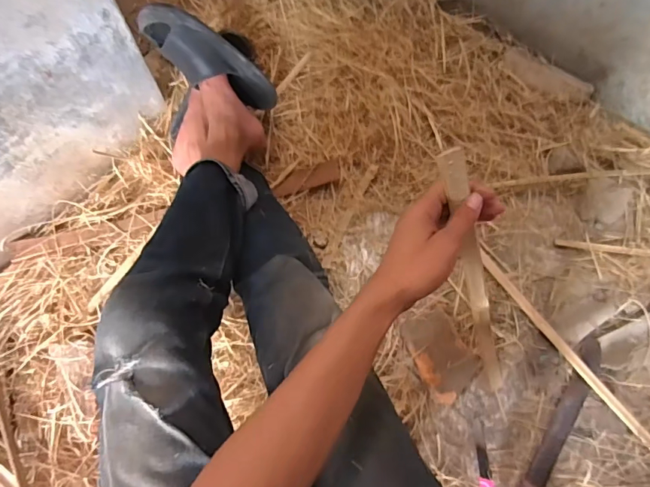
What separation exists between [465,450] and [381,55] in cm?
82.4

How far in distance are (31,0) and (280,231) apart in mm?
473

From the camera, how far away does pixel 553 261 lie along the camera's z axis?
0.90 meters

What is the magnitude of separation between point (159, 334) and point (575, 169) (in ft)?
2.96

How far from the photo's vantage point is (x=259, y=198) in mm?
795

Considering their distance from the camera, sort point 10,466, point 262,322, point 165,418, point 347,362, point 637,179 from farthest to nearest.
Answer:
point 637,179 > point 10,466 > point 262,322 > point 165,418 > point 347,362

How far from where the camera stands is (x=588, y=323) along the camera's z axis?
837mm

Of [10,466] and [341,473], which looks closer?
[341,473]

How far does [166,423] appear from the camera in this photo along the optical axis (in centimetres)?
45.9

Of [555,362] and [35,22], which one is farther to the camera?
[555,362]

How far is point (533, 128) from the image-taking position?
992 millimetres

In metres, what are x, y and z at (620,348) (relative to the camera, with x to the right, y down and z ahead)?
(0.544, 0.193, 0.823)

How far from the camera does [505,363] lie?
816mm

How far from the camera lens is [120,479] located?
0.44 metres

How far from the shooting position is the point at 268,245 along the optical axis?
69.9cm

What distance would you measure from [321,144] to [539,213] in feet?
1.57

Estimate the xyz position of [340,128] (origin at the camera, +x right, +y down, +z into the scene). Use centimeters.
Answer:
(3.3, -24.5, 95.3)

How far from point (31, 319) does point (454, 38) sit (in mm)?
1085

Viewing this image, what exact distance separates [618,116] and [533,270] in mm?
453

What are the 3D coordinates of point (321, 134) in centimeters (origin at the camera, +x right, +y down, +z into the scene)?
(-0.7, -23.5, 95.9)

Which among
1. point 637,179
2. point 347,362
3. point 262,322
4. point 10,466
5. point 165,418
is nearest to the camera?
point 347,362

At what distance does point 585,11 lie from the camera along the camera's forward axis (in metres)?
0.94

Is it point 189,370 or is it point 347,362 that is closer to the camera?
point 347,362
